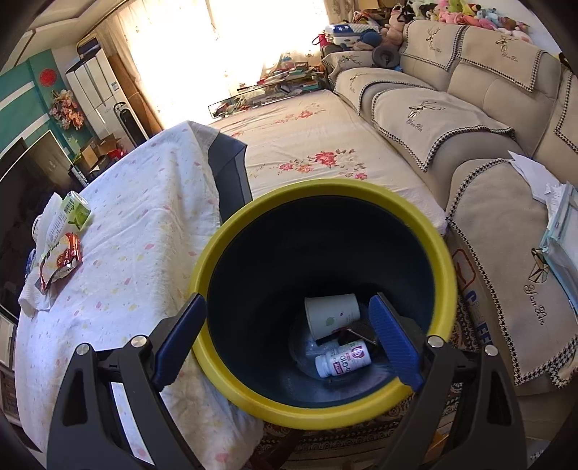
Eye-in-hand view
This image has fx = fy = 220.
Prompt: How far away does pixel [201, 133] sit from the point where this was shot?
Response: about 364 millimetres

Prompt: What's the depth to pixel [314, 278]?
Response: about 327 millimetres

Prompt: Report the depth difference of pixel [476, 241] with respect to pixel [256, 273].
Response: about 206 millimetres

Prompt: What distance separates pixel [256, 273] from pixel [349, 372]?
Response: about 217 millimetres

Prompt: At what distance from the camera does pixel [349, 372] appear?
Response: about 295 millimetres

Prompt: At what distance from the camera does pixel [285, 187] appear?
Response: about 246 millimetres

